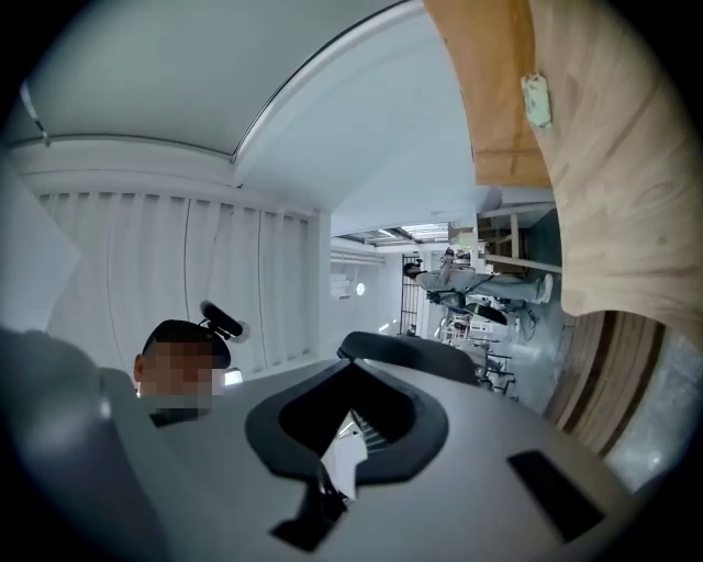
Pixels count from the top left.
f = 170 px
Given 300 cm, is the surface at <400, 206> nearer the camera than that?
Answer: Yes.
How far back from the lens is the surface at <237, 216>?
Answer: About 143 cm.
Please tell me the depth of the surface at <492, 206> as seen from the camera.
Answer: Around 141 cm.
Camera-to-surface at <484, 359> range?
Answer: It's 168 cm away.
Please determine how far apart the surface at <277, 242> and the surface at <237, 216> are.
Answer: 50 cm or so.
